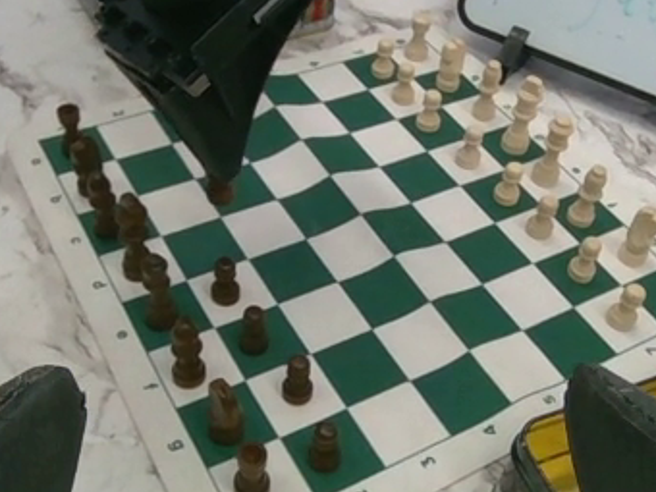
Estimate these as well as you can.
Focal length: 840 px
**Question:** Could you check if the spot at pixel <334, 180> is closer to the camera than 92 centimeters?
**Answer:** yes

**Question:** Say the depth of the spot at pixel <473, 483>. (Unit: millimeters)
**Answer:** 387 millimeters

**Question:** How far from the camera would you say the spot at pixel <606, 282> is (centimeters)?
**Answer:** 48.2 centimeters

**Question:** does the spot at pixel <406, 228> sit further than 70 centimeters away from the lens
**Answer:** no

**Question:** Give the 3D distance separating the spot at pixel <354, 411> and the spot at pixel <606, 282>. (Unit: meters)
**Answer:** 0.177 meters

